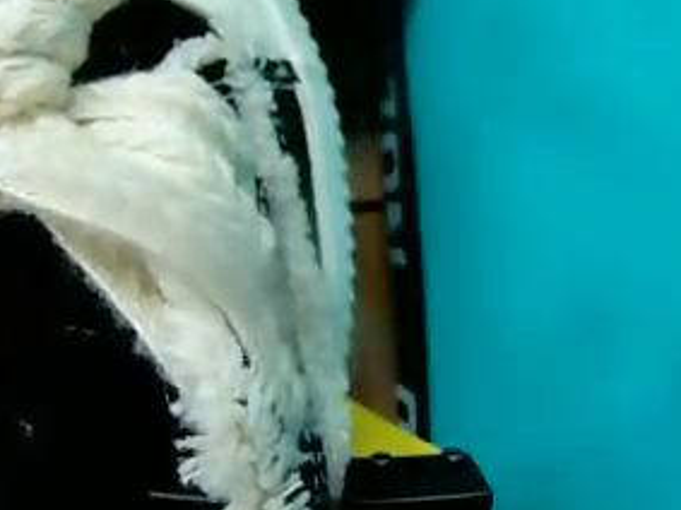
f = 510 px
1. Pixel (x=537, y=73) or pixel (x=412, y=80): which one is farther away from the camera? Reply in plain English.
Comparing pixel (x=537, y=73) with pixel (x=412, y=80), the object at greater depth is pixel (x=412, y=80).
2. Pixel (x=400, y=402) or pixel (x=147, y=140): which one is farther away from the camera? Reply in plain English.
Comparing pixel (x=400, y=402) with pixel (x=147, y=140), the object at greater depth is pixel (x=400, y=402).
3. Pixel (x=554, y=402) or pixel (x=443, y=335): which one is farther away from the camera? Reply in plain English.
Comparing pixel (x=554, y=402) with pixel (x=443, y=335), the object at greater depth is pixel (x=443, y=335).
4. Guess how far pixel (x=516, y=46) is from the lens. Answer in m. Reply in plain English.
From the lens, pixel (x=516, y=46) is about 0.094 m away.
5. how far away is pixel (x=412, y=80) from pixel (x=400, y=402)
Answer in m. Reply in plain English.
The Euclidean distance from pixel (x=400, y=402) to pixel (x=412, y=80) measures 0.104 m.
